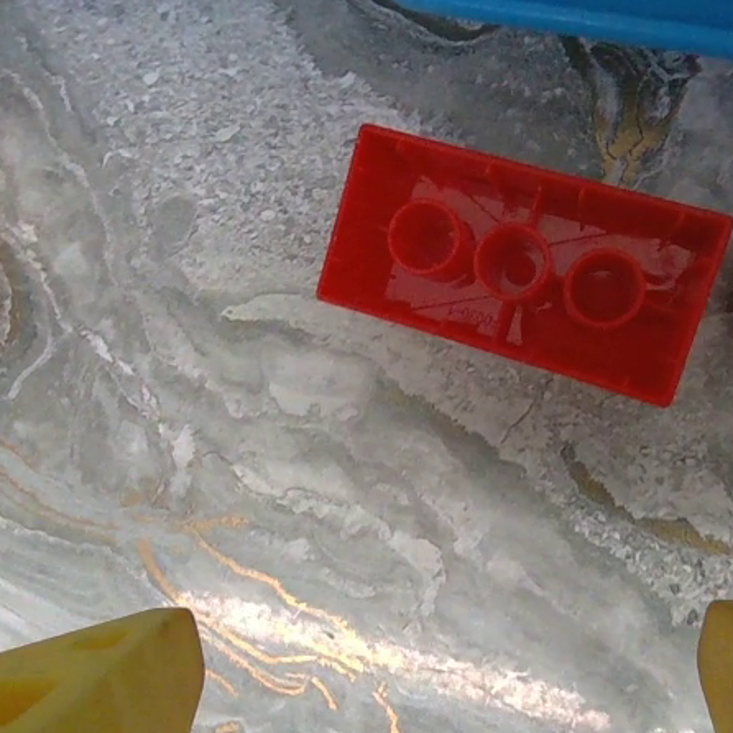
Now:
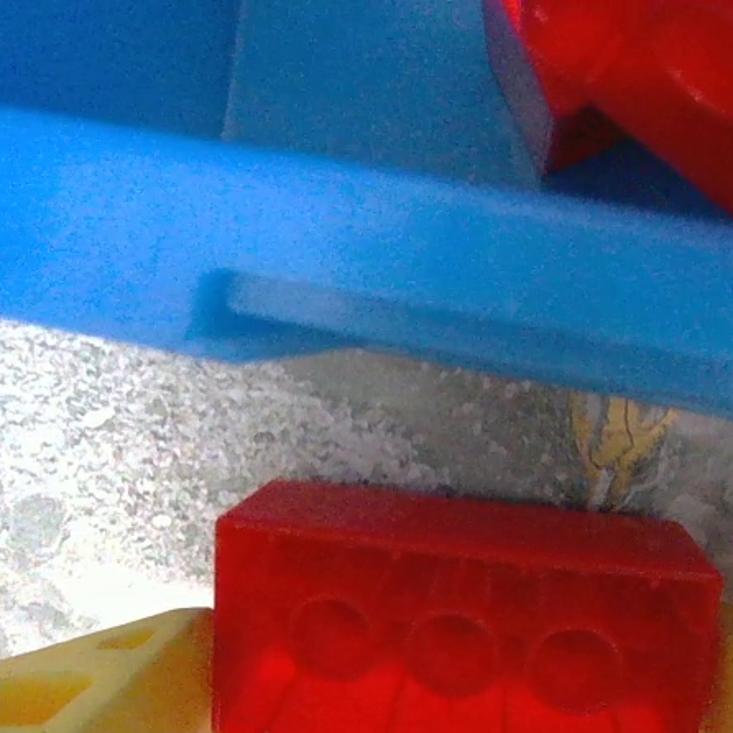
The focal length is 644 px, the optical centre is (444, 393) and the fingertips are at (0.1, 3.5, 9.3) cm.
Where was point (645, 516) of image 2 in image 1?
[652, 197]
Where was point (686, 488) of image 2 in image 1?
[685, 174]
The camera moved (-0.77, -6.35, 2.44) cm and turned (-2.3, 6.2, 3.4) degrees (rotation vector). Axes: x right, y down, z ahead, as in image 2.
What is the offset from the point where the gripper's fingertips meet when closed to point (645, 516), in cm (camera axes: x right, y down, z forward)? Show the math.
Match in image 1: (652, 197)
Lens distortion: small
With the camera's turn undone = (652, 197) rotated by (2.3, -6.2, -3.4) degrees = (567, 164)
Parallax in y = 164 - 516 = -352 px
Pixels from centre = 164 - 393 = -229 px
Depth = (focal length × move down - pixels from centre × move ahead) / parallax = (644 × (-6.35) - (-229) × 2.44) / (-352) = (-4089.4 - (-558.76)) / (-352) = -3530.64 / (-352) = 10.0 cm
Right of the camera = (x - centre x) × depth / focal length = (645 - 444) × 10.0 / 644 = 3.1 cm
Down from the camera = (y - centre y) × depth / focal length = (516 - 393) × 10.0 / 644 = 1.9 cm
Offset = (right, down, depth) - fingertips = (3.1, 1.9, 10.0) - (0.1, 3.5, 9.3) = (3.0, -1.6, 0.7) cm
Between the fingers? maybe
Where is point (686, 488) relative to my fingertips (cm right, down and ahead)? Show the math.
Match in image 1: (685, 174)
Lens distortion: small
With the camera's turn undone = (685, 174) rotated by (2.3, -6.2, -3.4) degrees = (598, 141)
Parallax in y = 141 - 488 = -347 px
Pixels from centre = 141 - 393 = -252 px
Depth = (focal length × move down - pixels from centre × move ahead) / parallax = (644 × (-6.35) - (-252) × 2.44) / (-347) = (-4089.4 - (-614.88)) / (-347) = -3474.52 / (-347) = 10.0 cm
Right of the camera = (x - centre x) × depth / focal length = (686 - 444) × 10.0 / 644 = 3.8 cm
Down from the camera = (y - centre y) × depth / focal length = (488 - 393) × 10.0 / 644 = 1.5 cm
Offset = (right, down, depth) - fingertips = (3.8, 1.5, 10.0) - (0.1, 3.5, 9.3) = (3.7, -2.0, 0.7) cm
Between the fingers? maybe
